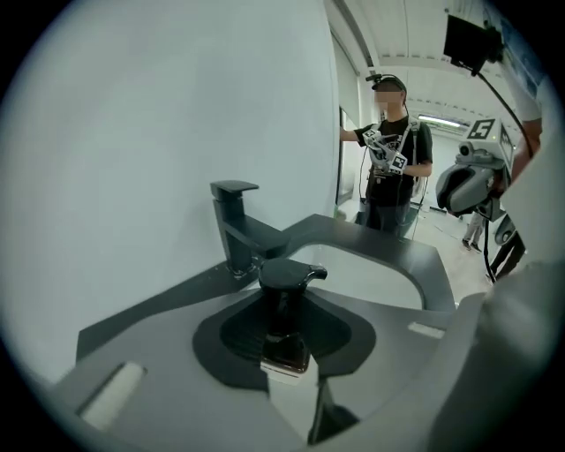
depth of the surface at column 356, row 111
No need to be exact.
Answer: Approximately 134 centimetres
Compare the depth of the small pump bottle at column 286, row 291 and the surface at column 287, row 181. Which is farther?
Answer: The surface at column 287, row 181
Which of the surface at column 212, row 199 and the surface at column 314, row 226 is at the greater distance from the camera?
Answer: The surface at column 314, row 226
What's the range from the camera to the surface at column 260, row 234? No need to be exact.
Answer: Approximately 17 centimetres
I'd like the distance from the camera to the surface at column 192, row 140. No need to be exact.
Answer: Approximately 18 centimetres
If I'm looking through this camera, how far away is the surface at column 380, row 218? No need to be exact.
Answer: Approximately 76 centimetres
